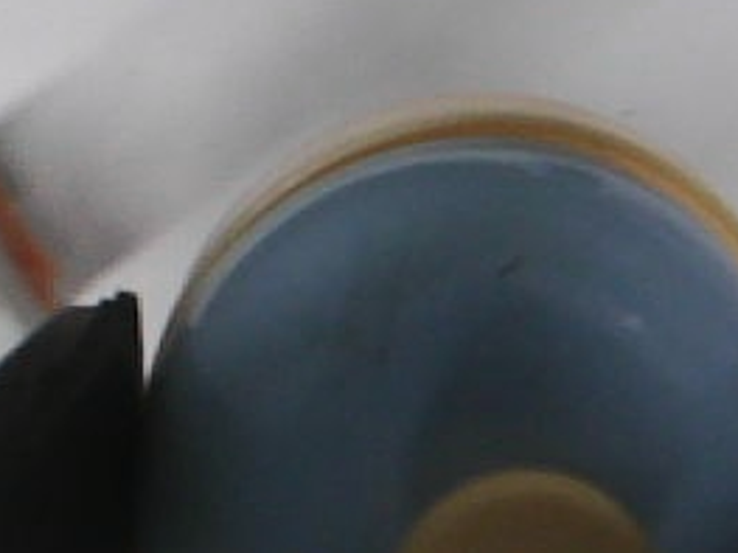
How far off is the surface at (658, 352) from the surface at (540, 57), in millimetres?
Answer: 174 mm
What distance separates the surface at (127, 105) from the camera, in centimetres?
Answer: 27.3 cm
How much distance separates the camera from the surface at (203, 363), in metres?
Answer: 0.114 m
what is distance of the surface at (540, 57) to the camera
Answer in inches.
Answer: 10.7 in
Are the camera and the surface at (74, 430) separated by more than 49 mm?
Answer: yes
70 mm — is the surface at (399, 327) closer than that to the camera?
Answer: no
